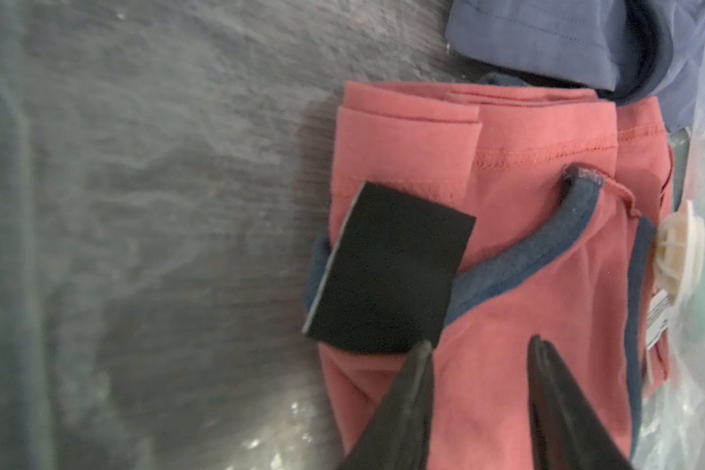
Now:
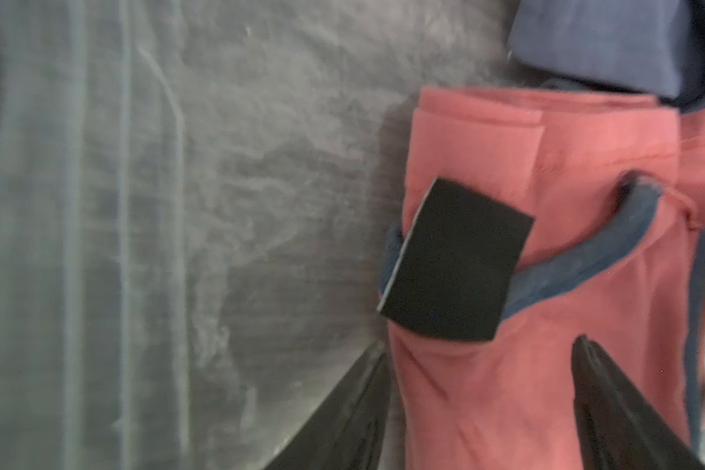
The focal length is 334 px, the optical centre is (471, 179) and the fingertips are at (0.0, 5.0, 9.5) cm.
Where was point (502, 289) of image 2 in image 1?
[445, 293]
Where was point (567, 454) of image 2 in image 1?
[518, 449]
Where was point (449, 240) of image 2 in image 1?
[381, 250]
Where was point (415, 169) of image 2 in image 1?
[341, 173]
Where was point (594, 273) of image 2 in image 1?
[540, 267]
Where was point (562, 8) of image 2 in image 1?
out of view
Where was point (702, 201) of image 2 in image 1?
[640, 189]
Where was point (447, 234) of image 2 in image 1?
[379, 243]
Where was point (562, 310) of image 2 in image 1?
[509, 308]
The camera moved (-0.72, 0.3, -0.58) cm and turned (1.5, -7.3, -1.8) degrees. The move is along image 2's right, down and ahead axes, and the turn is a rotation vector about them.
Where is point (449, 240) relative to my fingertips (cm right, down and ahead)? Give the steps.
Match in image 1: (381, 250)
Lens distortion: small
With the camera's turn undone = (381, 250) rotated by (-1.5, 7.3, 1.8) degrees = (423, 255)
Disparity in x = 423 - 449 = -26 px
Pixels from centre = 423 - 471 = -48 px
Depth = (focal length × move right - pixels from centre × move ahead) / disparity = (334 × (-0.72) - (-48) × (-0.58)) / (-26) = (-240.48 - 27.84) / (-26) = -268.32 / (-26) = 10.3 cm
Right of the camera = (x - centre x) × depth / focal length = (449 - 471) × 10.3 / 334 = -0.7 cm
Down from the camera = (y - centre y) × depth / focal length = (240 - 179) × 10.3 / 334 = 1.9 cm
Offset = (right, down, depth) - fingertips = (-0.7, 1.9, 10.3) - (0.0, 5.0, 9.5) = (-0.7, -3.1, 0.8) cm
Between the fingers? no
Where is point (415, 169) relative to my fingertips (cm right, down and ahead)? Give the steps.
Match in image 1: (341, 173)
Lens distortion: small
With the camera's turn undone = (341, 173) rotated by (-1.5, 7.3, 1.8) degrees = (388, 179)
Disparity in x = 388 - 415 = -27 px
Pixels from centre = 388 - 471 = -83 px
Depth = (focal length × move right - pixels from centre × move ahead) / disparity = (334 × (-0.72) - (-83) × (-0.58)) / (-27) = (-240.48 - 48.14) / (-27) = -288.62 / (-27) = 10.7 cm
Right of the camera = (x - centre x) × depth / focal length = (415 - 471) × 10.7 / 334 = -1.8 cm
Down from the camera = (y - centre y) × depth / focal length = (169 - 179) × 10.7 / 334 = -0.3 cm
Offset = (right, down, depth) - fingertips = (-1.8, -0.3, 10.7) - (0.0, 5.0, 9.5) = (-1.8, -5.3, 1.2) cm
Between the fingers? no
